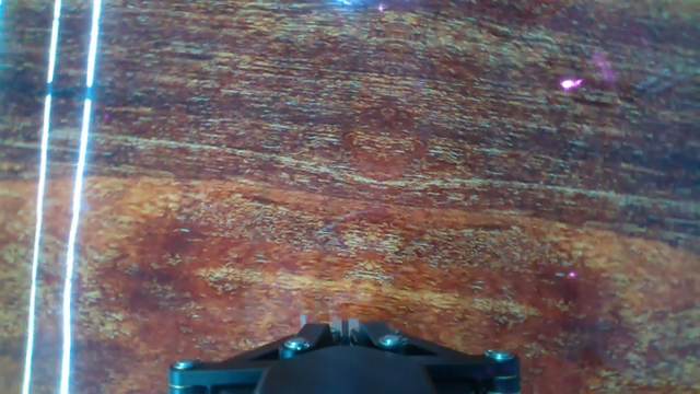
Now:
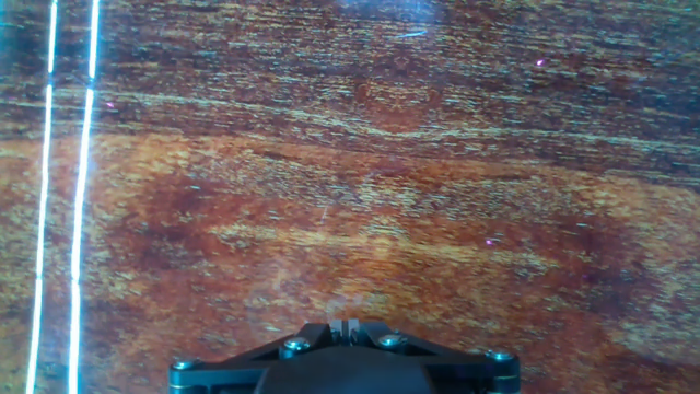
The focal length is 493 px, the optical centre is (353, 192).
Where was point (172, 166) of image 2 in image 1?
[162, 209]
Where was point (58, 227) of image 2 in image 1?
[50, 266]
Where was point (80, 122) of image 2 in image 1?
[74, 163]
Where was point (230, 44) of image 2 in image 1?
[222, 91]
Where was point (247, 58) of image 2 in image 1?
[239, 105]
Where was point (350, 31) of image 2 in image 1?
[339, 82]
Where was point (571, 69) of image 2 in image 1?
[551, 124]
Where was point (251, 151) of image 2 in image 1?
[240, 195]
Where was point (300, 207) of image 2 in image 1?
[286, 251]
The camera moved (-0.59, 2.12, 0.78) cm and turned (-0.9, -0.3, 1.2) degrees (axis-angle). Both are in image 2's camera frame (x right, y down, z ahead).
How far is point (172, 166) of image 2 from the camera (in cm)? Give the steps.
Same point in image 1: (162, 209)
Lens distortion: small
Without the rotation = (162, 209) rotated by (0.9, 0.3, -1.2) degrees = (165, 205)
Shift in y = 205 - 166 = 39 px
Pixels from centre = 205 - 192 = 13 px
Depth = (focal length × move down - pixels from centre × move ahead) / shift = (493 × 2.12 - 13 × 0.78) / 39 = (1045.16 - 10.14) / 39 = 1035.02 / 39 = 26.5 cm
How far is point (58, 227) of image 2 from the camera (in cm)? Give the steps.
Same point in image 1: (50, 266)
Lens distortion: small
Without the rotation = (50, 266) rotated by (0.9, 0.3, -1.2) degrees = (56, 264)
Shift in y = 264 - 227 = 37 px
Pixels from centre = 264 - 192 = 72 px
Depth = (focal length × move down - pixels from centre × move ahead) / shift = (493 × 2.12 - 72 × 0.78) / 37 = (1045.16 - 56.16) / 37 = 989 / 37 = 26.7 cm
